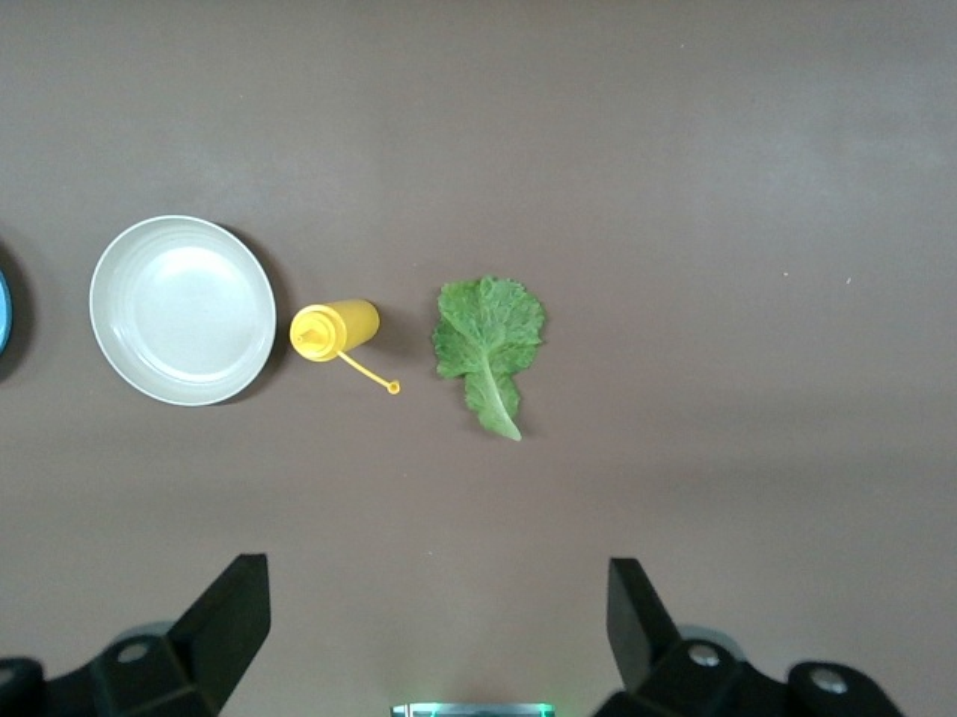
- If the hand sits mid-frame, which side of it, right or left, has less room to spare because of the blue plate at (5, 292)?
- Left.
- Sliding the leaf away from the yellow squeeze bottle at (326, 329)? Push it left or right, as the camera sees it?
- Right.
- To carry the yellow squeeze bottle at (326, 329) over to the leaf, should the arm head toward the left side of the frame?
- No.
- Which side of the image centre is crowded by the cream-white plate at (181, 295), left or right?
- Left.
